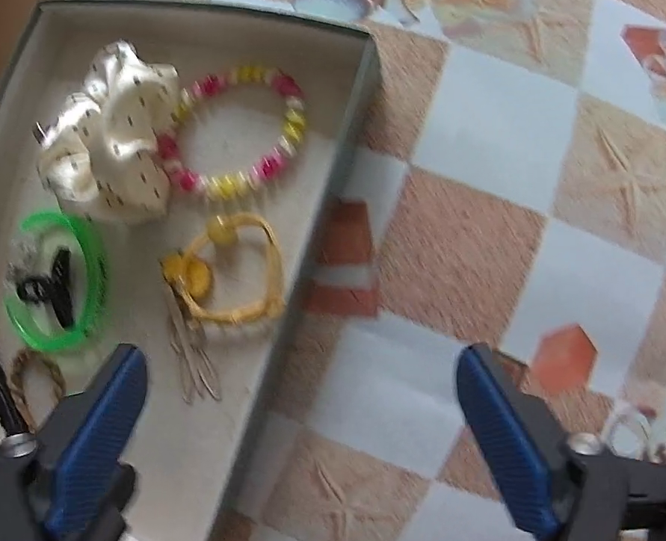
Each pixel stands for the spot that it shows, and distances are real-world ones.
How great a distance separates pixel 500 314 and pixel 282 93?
0.139m

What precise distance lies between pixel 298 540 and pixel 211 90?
0.752 feet

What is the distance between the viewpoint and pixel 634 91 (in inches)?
6.97

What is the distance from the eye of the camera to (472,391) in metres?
0.110

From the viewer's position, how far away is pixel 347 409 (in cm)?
20.2

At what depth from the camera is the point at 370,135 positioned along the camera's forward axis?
20.2cm

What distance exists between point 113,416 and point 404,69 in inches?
7.34

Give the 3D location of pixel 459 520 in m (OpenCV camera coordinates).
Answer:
(0.062, 0.120, 0.191)

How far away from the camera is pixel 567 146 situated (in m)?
0.185

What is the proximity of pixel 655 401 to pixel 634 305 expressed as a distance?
0.050 metres

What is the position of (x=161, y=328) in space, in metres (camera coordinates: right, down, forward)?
(-0.084, 0.030, 0.214)

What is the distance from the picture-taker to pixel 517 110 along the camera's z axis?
189 millimetres

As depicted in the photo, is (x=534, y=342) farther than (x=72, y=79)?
No

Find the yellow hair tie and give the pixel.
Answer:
(231, 273)

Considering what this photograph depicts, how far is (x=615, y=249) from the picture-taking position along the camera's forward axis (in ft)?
0.592

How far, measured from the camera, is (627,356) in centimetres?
17.9

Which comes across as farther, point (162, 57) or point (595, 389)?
point (162, 57)
